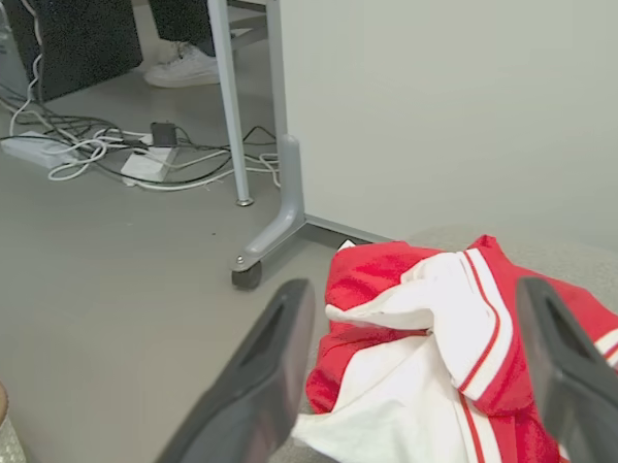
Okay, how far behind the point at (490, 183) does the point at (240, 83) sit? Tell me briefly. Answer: Roughly 93.8 cm farther from the camera.
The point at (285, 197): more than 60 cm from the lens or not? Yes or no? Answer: yes
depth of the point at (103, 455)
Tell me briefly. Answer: 70.8 cm, roughly.
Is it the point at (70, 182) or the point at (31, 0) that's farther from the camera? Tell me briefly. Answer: The point at (31, 0), by depth.
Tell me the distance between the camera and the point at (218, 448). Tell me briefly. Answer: Depth: 7.1 cm.
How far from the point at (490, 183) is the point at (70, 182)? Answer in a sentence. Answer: It's about 98.1 cm.
